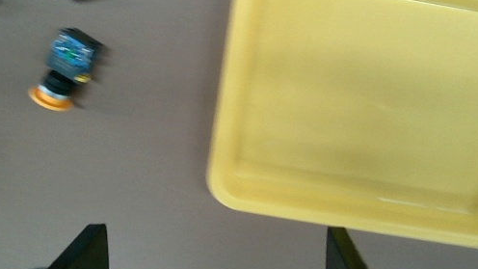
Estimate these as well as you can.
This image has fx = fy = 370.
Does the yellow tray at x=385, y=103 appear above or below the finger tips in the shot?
above

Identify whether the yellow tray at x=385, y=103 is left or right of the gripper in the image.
right

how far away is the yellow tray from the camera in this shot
38.3 cm

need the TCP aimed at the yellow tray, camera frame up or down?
up

